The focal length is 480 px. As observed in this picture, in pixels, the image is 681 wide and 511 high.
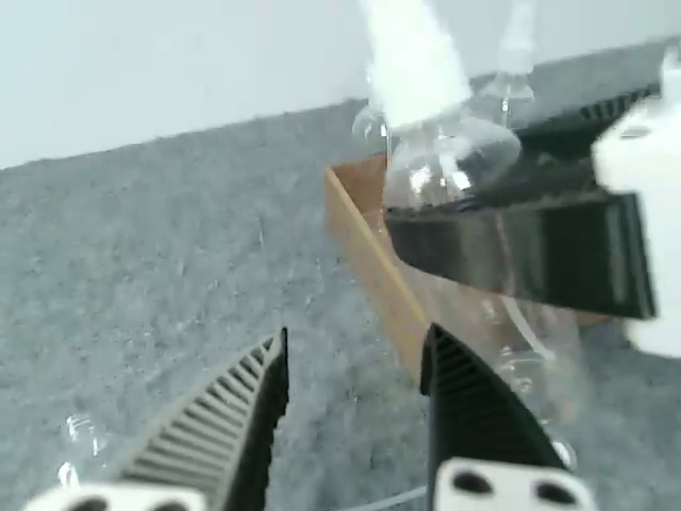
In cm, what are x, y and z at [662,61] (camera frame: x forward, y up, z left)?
(54.9, 22.5, -37.1)

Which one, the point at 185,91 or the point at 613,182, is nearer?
the point at 613,182

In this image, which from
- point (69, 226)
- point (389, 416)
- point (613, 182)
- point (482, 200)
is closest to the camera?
point (613, 182)

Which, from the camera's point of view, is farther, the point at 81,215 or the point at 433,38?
the point at 81,215

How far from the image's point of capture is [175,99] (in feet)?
1.438

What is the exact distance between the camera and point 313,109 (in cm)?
49.0

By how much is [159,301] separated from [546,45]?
49.8 cm

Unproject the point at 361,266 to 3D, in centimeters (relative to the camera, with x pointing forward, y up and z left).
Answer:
(31.0, -0.6, -1.4)

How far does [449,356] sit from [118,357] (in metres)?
0.233

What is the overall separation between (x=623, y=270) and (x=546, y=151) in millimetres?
71

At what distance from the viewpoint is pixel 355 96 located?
1.646 ft

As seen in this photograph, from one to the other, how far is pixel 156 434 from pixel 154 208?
12.85 inches

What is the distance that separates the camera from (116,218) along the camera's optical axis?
374 millimetres

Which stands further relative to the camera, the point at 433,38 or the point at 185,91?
the point at 185,91

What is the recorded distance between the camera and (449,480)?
0.074 metres

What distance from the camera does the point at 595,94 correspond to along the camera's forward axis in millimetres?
499

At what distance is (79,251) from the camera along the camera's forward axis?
348mm

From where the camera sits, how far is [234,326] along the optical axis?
300mm

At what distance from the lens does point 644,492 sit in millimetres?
230

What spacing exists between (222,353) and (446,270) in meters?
0.208

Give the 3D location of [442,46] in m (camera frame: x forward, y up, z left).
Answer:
(0.116, 0.051, -0.025)

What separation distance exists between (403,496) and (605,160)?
20.2 cm

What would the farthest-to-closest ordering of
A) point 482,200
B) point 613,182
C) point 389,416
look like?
point 389,416 > point 482,200 > point 613,182
